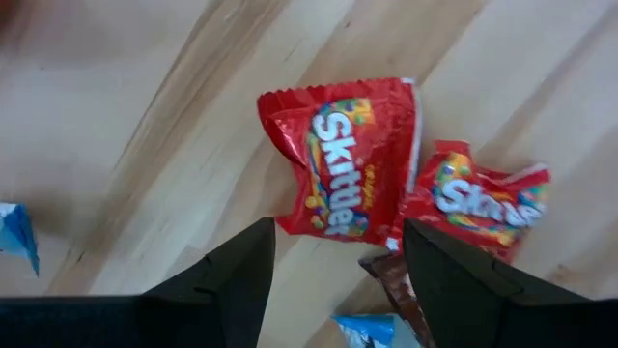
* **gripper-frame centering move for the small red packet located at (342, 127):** 0.1 centimeters right; 3.3 centimeters up.
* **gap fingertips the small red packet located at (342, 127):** 3.9 centimeters.
